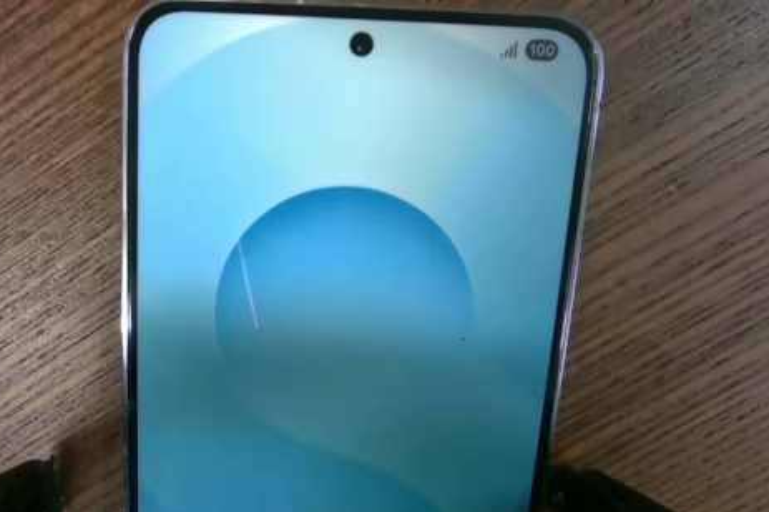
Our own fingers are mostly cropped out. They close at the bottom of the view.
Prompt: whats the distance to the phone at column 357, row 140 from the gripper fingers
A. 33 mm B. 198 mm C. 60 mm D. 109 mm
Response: C.

